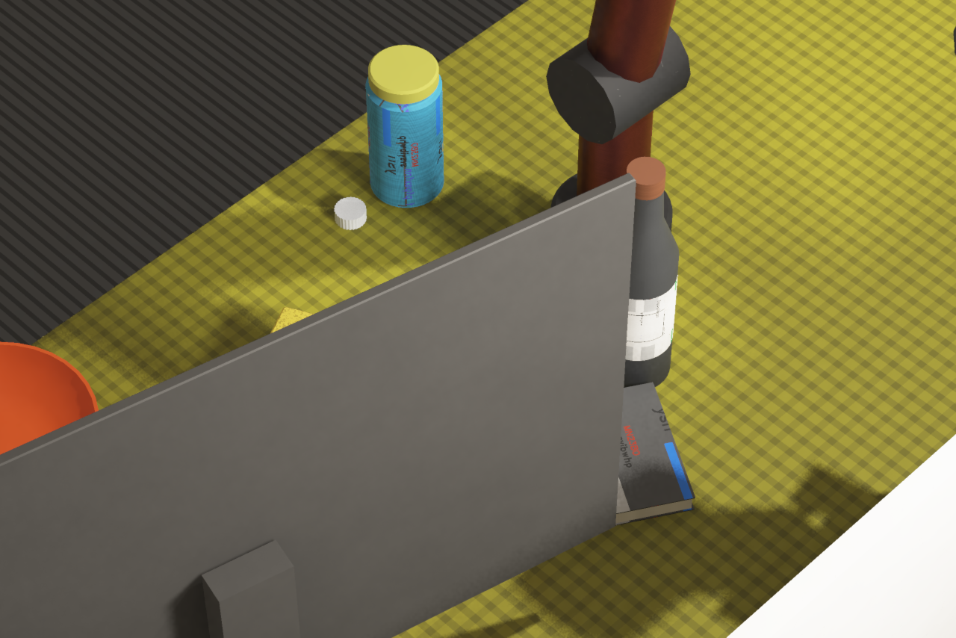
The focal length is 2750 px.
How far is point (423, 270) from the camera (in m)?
1.707
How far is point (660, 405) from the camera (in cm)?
222.2
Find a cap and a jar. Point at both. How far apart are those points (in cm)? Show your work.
Cap: at (350, 213), depth ~ 236.6 cm
Jar: at (405, 126), depth ~ 230.3 cm
Gap in the image plane ~ 8.5 cm
Depth gap = 236.6 - 230.3 = 6.3 cm
Total distance = sqrt(gap in the image plane**2 + depth gap**2) = sqrt(8.5**2 + 6.3**2) = 10.6 cm
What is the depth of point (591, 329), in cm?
184.7
